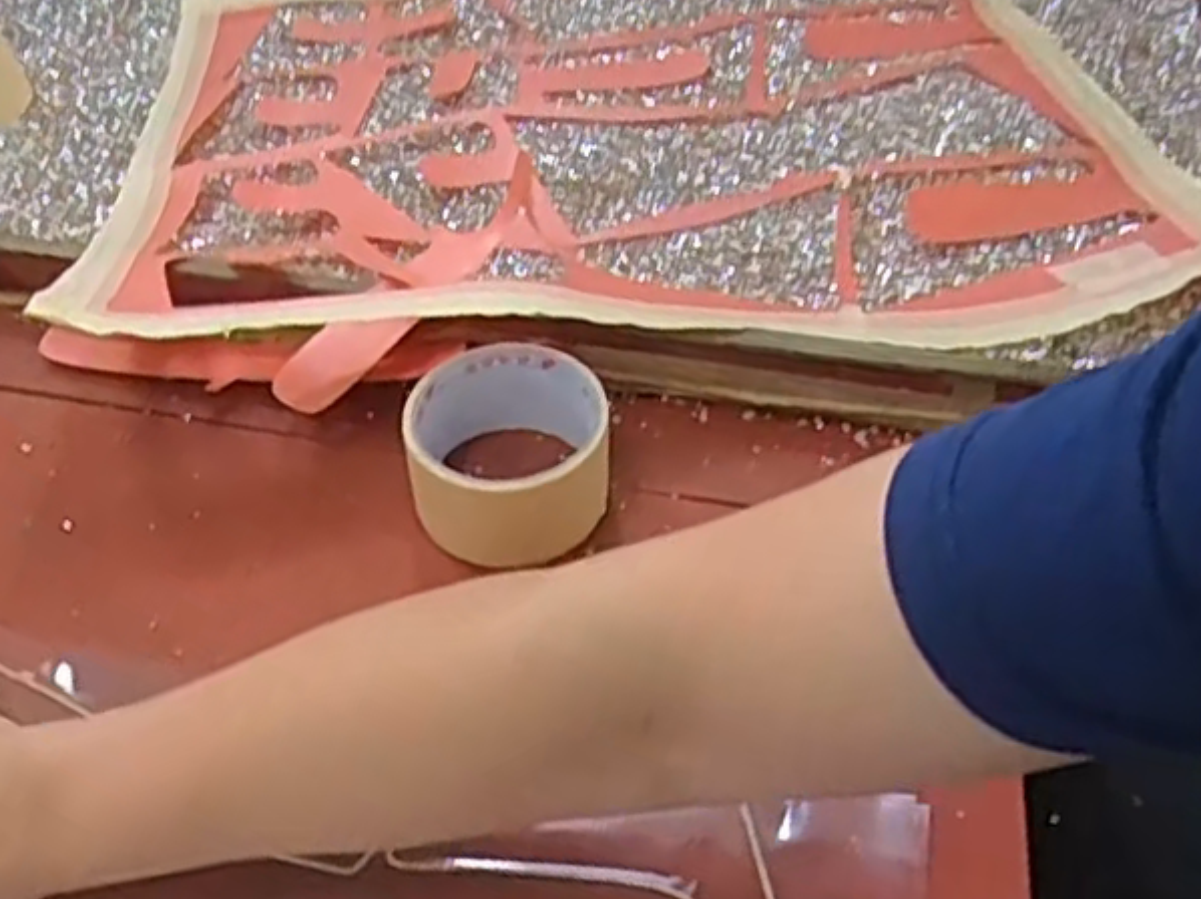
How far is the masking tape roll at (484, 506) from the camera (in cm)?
51.5
